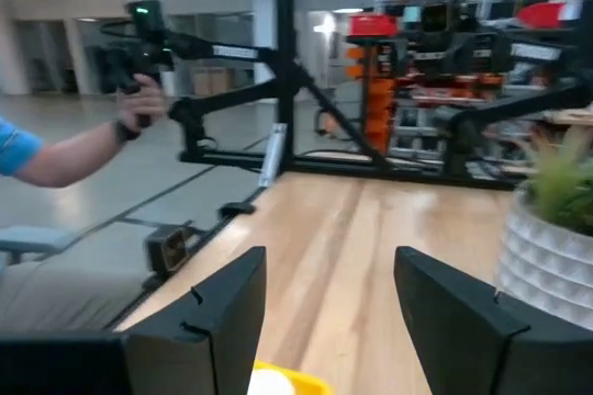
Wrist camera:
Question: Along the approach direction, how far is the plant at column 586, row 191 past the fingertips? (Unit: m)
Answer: 0.154 metres

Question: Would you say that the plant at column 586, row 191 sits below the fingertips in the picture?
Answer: No

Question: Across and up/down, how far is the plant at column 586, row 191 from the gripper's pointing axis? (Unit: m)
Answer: Right: 0.207 metres, then down: 0.031 metres

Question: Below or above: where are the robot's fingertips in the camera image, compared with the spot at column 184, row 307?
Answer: Above

